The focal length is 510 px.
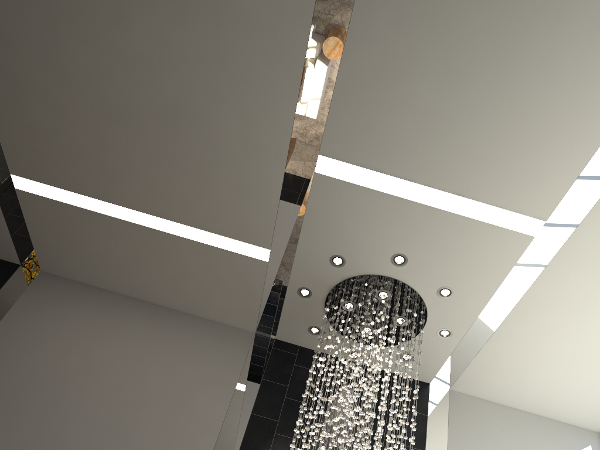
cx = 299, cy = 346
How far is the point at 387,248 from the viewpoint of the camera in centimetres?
564

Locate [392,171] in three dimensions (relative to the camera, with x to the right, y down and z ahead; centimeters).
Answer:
(90, -170, 492)

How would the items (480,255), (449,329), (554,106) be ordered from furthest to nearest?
(449,329) → (480,255) → (554,106)

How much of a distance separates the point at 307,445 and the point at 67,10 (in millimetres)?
4476

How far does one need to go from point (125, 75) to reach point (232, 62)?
3.60 feet

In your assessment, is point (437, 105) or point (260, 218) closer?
point (437, 105)

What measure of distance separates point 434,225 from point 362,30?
78.5 inches

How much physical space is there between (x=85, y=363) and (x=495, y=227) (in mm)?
5146

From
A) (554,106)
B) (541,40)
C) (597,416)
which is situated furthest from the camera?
(597,416)

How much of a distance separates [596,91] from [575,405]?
438 cm

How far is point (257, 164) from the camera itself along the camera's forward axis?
519cm

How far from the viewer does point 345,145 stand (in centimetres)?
482

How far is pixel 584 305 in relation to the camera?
18.6 feet

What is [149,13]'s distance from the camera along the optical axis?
429 cm

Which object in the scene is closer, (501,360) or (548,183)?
(548,183)

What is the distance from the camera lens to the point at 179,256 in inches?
254

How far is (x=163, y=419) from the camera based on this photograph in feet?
20.5

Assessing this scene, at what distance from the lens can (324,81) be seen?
14.5 ft

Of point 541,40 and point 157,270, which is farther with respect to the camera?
point 157,270

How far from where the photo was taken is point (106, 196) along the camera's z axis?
594 cm

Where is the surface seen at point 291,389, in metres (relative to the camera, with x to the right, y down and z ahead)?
(-0.11, 0.58, 6.84)

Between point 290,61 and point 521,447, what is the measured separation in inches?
220

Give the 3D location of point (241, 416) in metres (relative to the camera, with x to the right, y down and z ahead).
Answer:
(-0.75, 0.89, 6.46)
